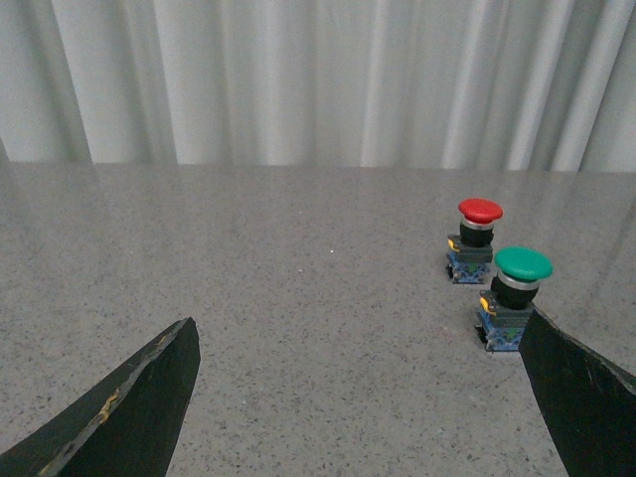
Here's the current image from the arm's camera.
Between saying the red-capped button seen at column 480, row 211 is on the photo's right and saying it is on the photo's left, which is the mistake, the second or the first?
The second
Would a gripper entering from the left border of the photo reach the green-capped button seen at column 522, row 263 sooner than one entering from the right border?
No
